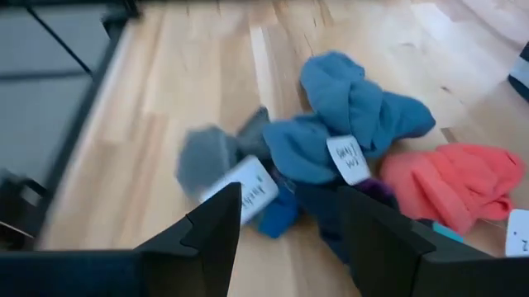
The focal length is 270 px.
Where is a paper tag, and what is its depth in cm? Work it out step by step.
Position in the image: (342, 145)
Endpoints: (339, 137), (358, 182)
Apparent span = sqrt((358 - 339)^2 + (182 - 137)^2) = 49 px
Physical span ≈ 3.5 cm
Distance from the camera = focal length * physical span / apparent span = 270 * 3.5 / 49 = 19.3 cm
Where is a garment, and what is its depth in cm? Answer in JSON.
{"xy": [452, 182], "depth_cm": 19.4}
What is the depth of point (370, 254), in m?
0.08
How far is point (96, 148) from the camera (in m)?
0.26
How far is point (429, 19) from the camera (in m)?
0.41
